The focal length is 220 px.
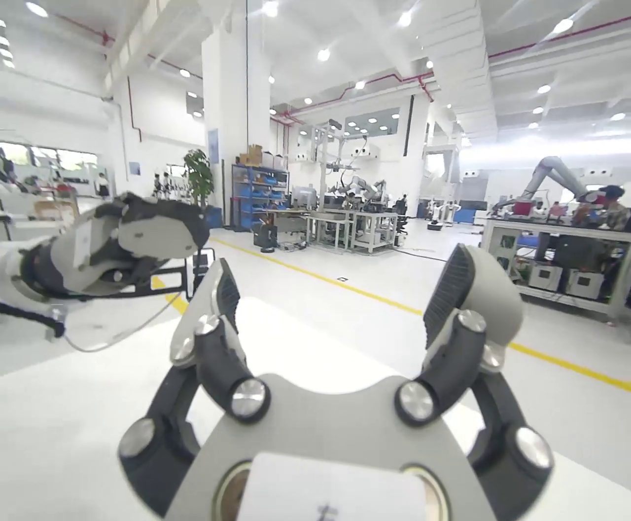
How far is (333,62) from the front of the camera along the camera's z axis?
5085 millimetres

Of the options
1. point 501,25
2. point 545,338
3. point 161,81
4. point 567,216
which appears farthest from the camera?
point 161,81

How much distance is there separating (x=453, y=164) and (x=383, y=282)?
509.3 centimetres

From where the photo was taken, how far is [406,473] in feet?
0.15

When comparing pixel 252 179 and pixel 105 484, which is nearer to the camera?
pixel 105 484

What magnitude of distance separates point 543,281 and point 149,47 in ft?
27.57

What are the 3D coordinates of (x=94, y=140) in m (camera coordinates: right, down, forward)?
(-5.846, -2.520, 5.353)

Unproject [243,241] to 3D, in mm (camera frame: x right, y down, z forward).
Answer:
(-1729, -32, 4178)

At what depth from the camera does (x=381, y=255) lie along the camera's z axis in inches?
161.69

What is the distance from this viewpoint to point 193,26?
4602 millimetres

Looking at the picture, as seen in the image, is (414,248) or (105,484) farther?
(414,248)

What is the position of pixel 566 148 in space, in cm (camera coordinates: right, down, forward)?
(548.6, -224.6, 519.8)

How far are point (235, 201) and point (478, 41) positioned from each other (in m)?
5.31

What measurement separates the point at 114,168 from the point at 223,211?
330.4 cm

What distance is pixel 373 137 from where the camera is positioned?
6581 millimetres

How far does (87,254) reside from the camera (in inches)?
7.03

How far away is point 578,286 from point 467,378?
3.37 metres

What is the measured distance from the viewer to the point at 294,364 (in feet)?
1.64

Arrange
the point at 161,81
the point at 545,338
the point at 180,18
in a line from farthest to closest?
the point at 161,81, the point at 180,18, the point at 545,338

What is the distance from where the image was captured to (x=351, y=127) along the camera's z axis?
6.73 m

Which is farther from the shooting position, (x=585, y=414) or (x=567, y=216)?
(x=567, y=216)

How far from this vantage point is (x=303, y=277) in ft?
9.19

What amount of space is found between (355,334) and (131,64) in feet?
25.70
